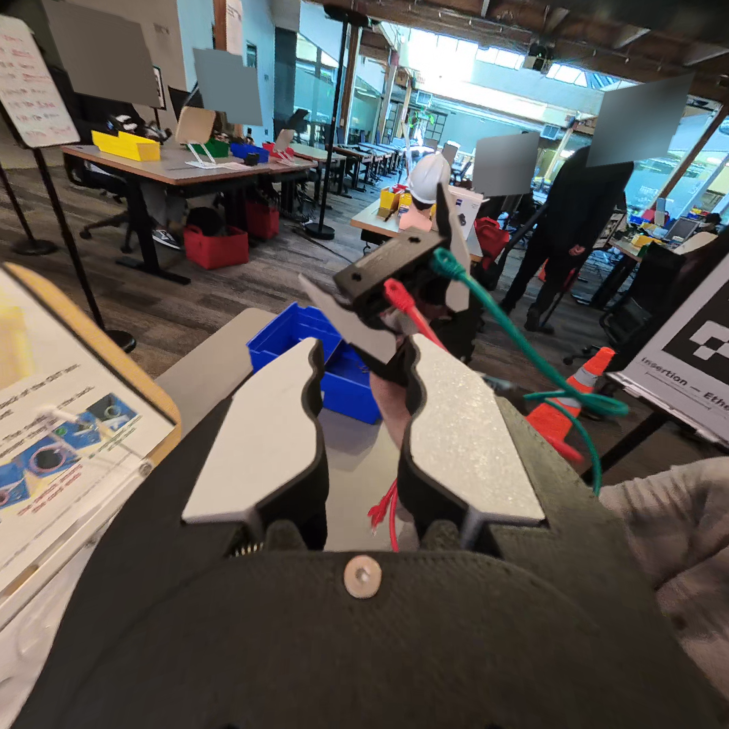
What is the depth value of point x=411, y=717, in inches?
1.4 inches
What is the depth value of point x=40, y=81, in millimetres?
1042 millimetres
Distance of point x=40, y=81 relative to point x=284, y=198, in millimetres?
3192 millimetres
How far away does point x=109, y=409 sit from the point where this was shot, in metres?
0.292 metres
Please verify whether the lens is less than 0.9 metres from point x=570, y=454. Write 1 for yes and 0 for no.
1
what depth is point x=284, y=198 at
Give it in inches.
157.5 inches
